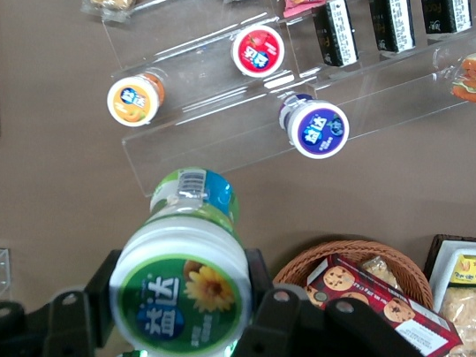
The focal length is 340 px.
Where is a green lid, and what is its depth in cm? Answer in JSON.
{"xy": [180, 292], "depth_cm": 12.3}
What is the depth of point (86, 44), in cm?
52.7
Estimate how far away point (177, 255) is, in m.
0.12
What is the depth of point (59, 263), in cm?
62.8
